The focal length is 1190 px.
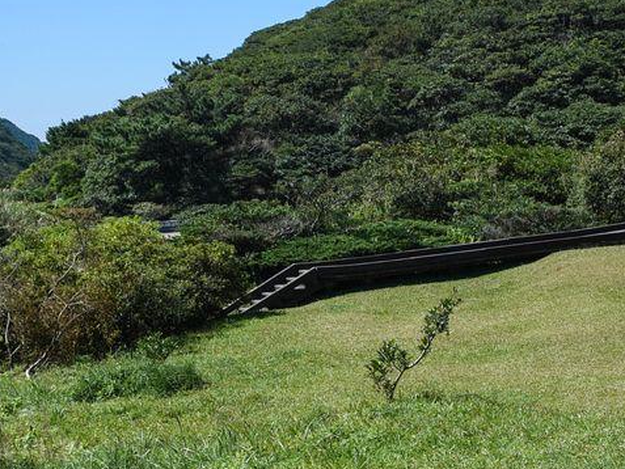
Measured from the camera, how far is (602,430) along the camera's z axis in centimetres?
848

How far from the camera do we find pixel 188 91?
5528 cm

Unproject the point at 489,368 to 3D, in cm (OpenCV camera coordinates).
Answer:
(191, 143, 1268)

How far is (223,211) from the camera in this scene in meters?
28.6

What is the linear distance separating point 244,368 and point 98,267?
5.24 meters

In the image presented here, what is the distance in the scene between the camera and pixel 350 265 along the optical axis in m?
23.0

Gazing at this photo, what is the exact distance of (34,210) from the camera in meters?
31.1

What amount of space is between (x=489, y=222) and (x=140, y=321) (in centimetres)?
1201

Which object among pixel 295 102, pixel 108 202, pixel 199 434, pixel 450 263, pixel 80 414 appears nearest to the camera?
pixel 199 434

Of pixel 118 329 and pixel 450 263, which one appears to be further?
pixel 450 263

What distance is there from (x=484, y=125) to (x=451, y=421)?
41.0 meters

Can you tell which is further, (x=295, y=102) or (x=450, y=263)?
(x=295, y=102)

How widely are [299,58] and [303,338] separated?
51.9 meters

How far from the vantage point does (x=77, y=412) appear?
11.8m

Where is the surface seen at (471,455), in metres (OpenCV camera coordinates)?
(1.08, 1.47, 7.98)

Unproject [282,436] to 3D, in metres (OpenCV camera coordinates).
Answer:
(-0.20, 1.51, 9.11)

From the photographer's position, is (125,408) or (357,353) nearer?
(125,408)

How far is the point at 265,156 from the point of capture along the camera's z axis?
54.6 metres

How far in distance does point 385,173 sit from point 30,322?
21.1 metres

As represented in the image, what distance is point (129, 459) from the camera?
885 cm

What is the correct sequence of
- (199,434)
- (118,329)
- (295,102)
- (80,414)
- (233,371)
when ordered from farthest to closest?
1. (295,102)
2. (118,329)
3. (233,371)
4. (80,414)
5. (199,434)

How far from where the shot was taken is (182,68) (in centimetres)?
7460

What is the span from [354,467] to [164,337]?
10397mm
